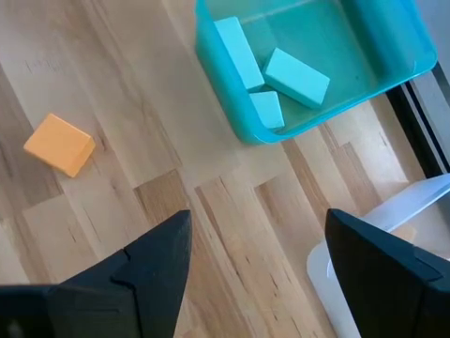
[request] In the gripper's camera frame: up or down to point at the teal-green plastic bin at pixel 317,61?
1) up
2) down
[reply] 1
[request] Which way, and how far, should the hand shift sideways to be centered on the teal-green plastic bin?
1) 0.07 metres to the right
2) 0.07 metres to the left
[reply] 1
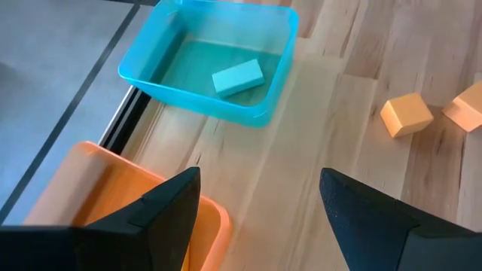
[request] In the gripper's camera frame: up or down to point at the teal block?
1) up
2) down
[reply] 1
[request] Which way, and how far, should the hand shift sideways to be centered on the orange bin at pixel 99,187?
1) 0.19 metres to the right
2) 0.19 metres to the left
[reply] 2
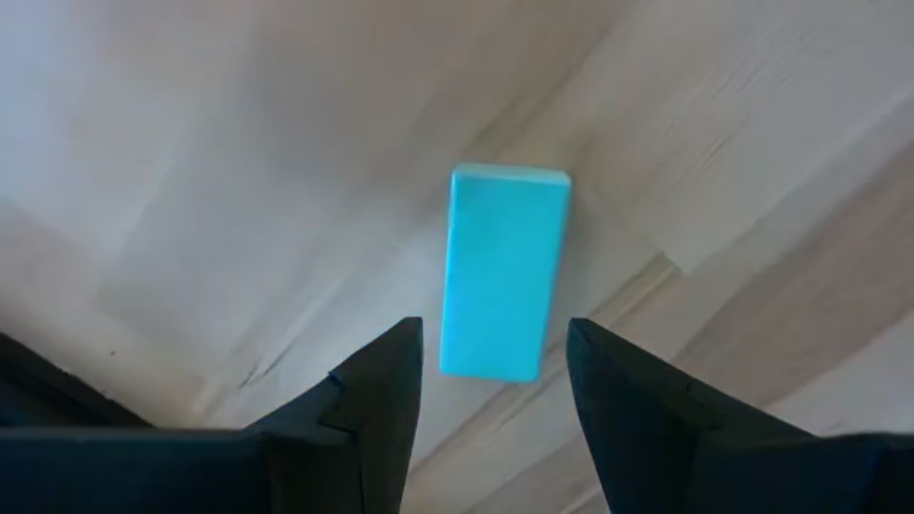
[request] In the gripper's camera frame: up or down to point at the teal brick at pixel 499,271?
1) down
2) up
[reply] 2
